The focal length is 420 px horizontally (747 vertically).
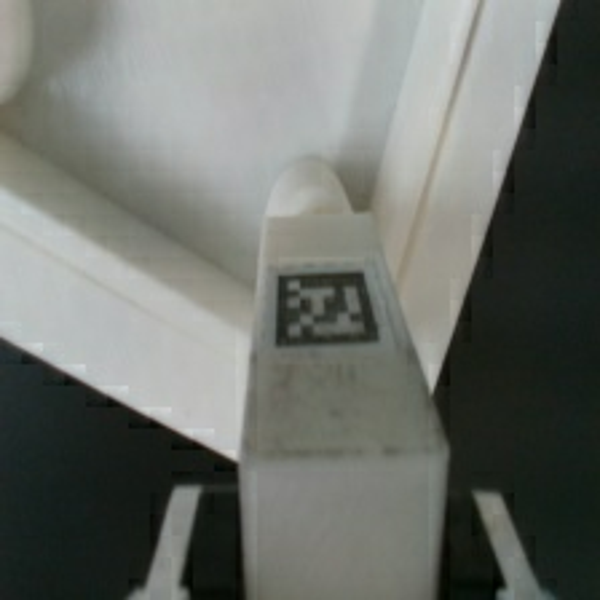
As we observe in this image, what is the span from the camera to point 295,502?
0.064 metres

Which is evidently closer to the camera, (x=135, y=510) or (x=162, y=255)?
(x=162, y=255)

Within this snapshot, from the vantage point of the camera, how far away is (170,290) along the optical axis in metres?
0.134

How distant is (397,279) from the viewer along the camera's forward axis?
137 millimetres

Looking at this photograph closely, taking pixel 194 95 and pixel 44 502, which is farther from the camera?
pixel 44 502

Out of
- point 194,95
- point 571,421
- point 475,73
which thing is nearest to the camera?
point 475,73

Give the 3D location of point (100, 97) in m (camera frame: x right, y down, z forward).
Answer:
(-0.069, -0.038, 0.144)

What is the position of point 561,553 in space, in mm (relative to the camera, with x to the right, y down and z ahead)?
(124, 70, 204)

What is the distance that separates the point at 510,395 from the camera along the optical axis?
183 millimetres

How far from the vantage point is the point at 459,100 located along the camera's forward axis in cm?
12.6

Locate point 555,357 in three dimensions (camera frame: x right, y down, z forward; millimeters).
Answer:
(107, 15, 181)

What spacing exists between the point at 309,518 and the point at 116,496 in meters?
0.144

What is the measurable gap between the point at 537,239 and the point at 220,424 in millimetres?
129

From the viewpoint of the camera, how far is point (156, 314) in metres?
0.135

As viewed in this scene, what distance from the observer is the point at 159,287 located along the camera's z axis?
0.134 meters

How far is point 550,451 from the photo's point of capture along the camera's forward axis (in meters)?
0.191

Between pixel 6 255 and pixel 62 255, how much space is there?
0.016m

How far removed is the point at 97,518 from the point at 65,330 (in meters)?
0.068

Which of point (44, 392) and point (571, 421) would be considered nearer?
point (44, 392)

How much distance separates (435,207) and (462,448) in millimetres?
81

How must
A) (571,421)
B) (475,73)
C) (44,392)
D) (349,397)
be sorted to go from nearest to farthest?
1. (349,397)
2. (475,73)
3. (44,392)
4. (571,421)

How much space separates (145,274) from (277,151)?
0.051 m

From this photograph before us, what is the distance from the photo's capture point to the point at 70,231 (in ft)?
0.423
